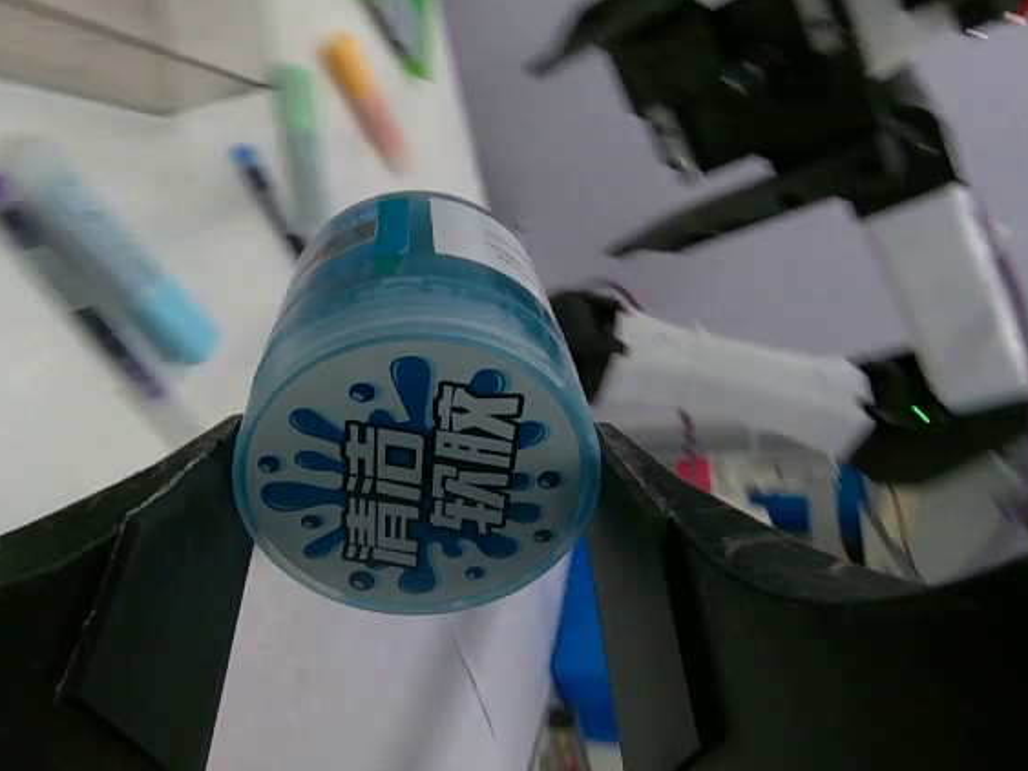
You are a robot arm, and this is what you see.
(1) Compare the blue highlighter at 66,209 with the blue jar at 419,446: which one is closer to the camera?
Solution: The blue jar
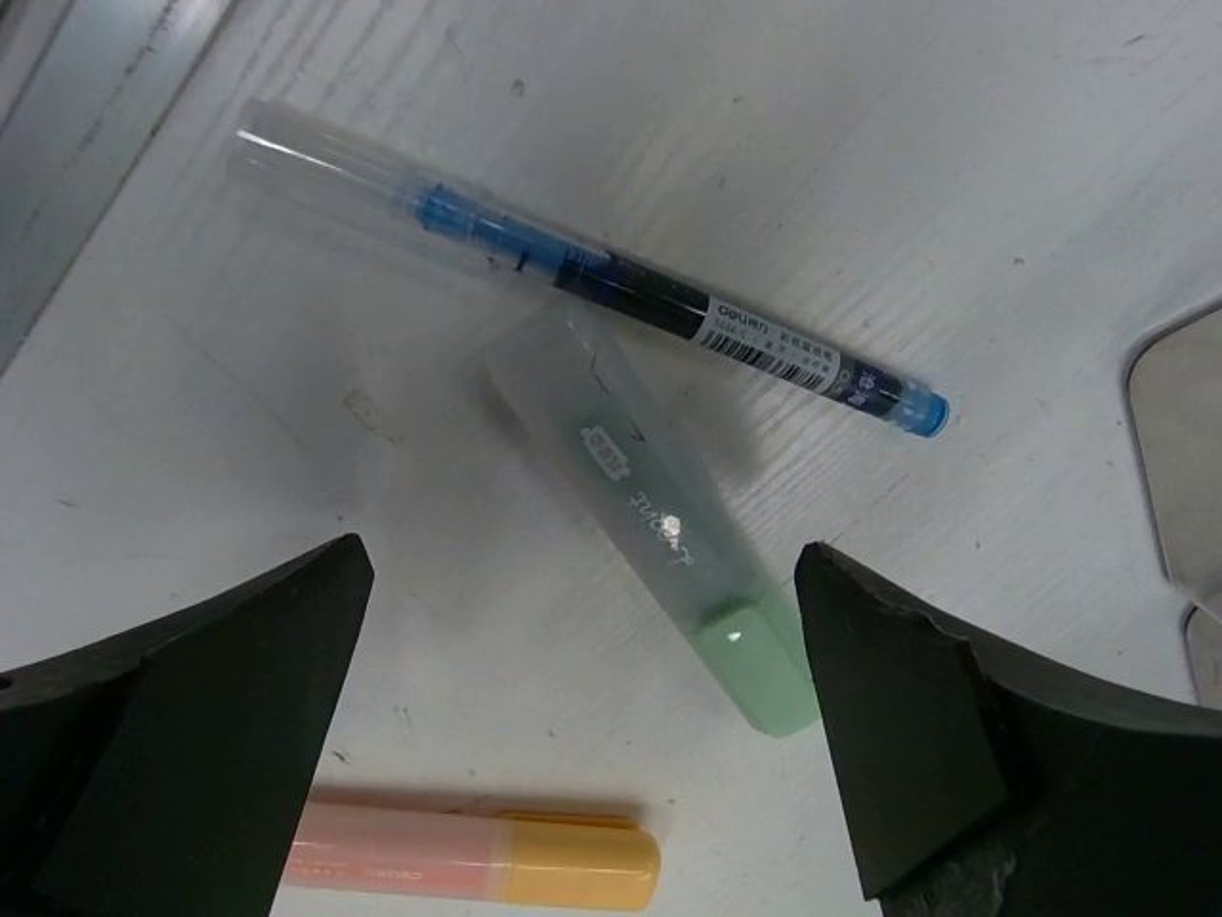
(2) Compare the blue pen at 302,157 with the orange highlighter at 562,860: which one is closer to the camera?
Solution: The blue pen
